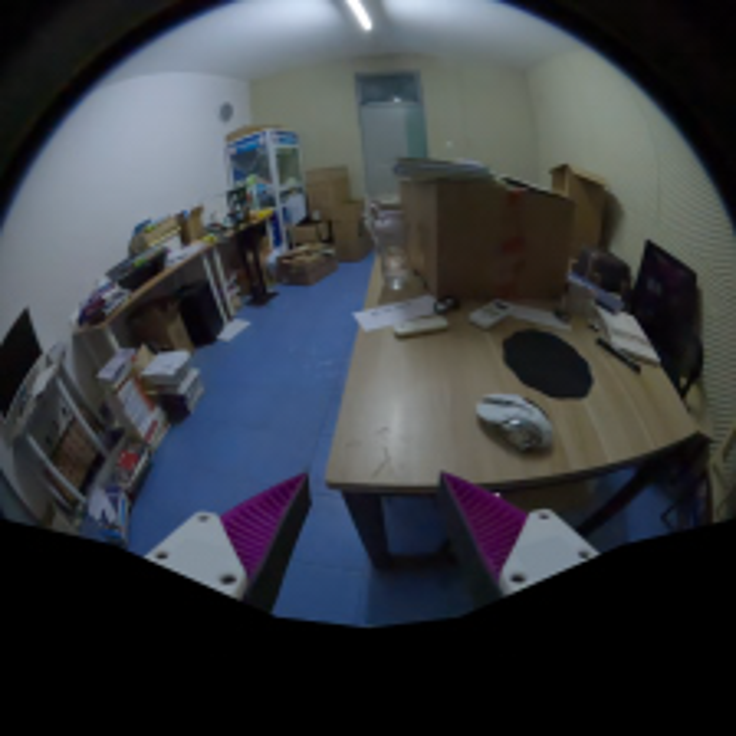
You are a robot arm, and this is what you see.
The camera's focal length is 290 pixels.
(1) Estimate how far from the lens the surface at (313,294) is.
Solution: 2.60 m.
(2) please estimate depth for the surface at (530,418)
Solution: 0.34 m.
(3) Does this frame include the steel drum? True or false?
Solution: False.
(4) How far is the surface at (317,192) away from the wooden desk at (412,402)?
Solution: 3.39 m.
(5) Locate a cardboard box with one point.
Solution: (484,238)
